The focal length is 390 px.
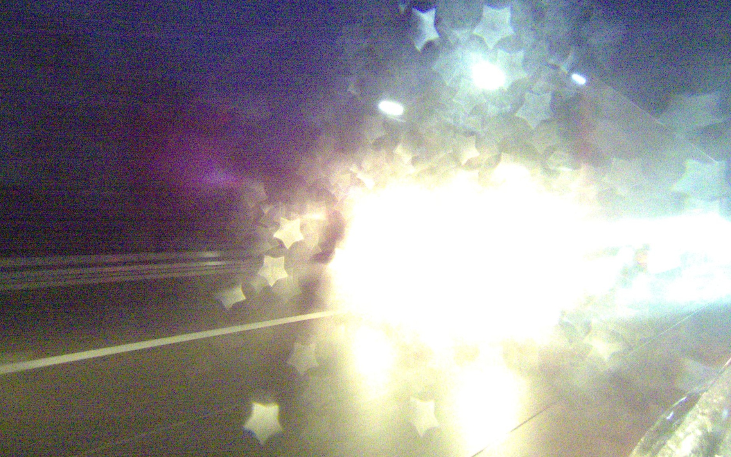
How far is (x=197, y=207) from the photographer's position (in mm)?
11986

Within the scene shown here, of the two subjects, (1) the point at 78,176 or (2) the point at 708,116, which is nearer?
(1) the point at 78,176

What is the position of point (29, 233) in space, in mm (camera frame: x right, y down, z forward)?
(-9344, 129, 10687)

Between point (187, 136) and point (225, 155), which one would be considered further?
point (225, 155)

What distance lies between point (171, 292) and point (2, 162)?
7001 millimetres

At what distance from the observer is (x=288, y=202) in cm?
1431

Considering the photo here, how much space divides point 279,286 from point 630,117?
834cm

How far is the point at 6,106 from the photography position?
10198mm

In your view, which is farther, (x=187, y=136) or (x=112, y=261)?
(x=187, y=136)

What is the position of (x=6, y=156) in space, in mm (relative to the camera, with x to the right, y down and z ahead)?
(-9867, -1899, 10551)

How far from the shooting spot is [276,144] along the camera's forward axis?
517 inches

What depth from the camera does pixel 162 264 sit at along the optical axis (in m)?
8.05

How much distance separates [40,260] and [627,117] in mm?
11442

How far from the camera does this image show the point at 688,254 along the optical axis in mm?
11971

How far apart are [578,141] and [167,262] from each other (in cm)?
818

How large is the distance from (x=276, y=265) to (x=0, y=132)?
36.4ft

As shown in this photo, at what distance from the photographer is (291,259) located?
1001cm

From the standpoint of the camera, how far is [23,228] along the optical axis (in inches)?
425

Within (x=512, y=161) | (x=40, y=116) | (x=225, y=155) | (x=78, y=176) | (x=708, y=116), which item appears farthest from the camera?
(x=708, y=116)

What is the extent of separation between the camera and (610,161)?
718 cm

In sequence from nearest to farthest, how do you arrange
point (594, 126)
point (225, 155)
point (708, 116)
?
point (594, 126) → point (225, 155) → point (708, 116)

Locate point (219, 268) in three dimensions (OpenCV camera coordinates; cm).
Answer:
(-333, 87, 879)

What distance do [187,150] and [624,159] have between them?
35.9 feet
